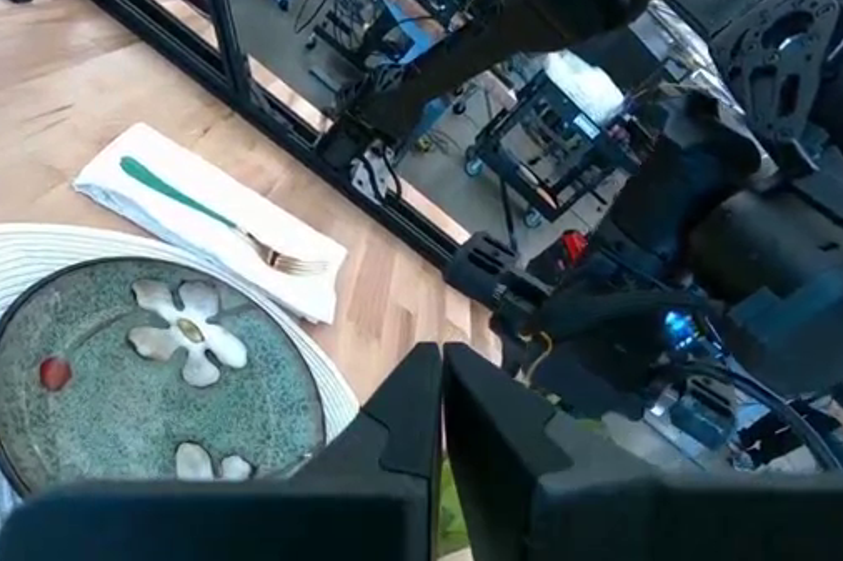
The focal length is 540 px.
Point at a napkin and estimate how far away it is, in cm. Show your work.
Location: (164, 217)
Endpoints: (101, 151), (334, 284)
Size in pixels = sqrt((334 - 101)**2 + (284 - 151)**2) = 268 px
Physical size ~ 23.9 cm
Distance = focal length * physical size / size in pixels = 540 * 23.9 / 268 = 48.2 cm
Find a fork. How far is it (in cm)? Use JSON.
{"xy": [294, 267], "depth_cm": 52.4}
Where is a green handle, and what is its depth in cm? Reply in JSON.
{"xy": [134, 168], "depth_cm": 46.7}
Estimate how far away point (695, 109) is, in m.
0.277
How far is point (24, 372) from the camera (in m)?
0.289
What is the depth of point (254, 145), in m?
0.645
